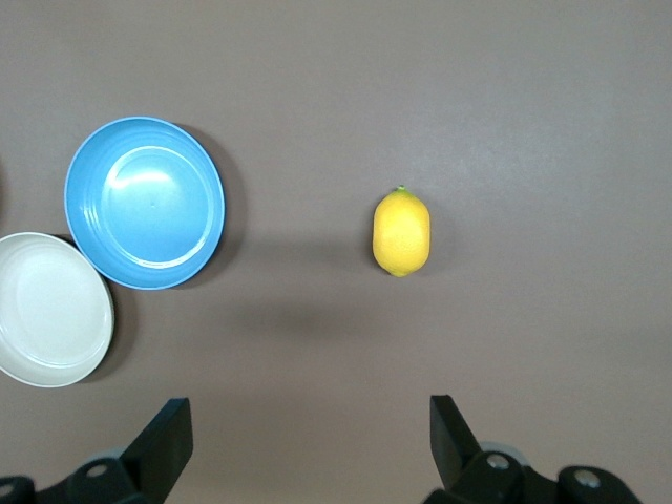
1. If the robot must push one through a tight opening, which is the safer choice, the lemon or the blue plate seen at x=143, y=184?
the lemon
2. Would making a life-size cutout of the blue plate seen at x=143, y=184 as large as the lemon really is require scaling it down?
yes
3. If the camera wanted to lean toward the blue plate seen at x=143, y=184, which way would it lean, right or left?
left
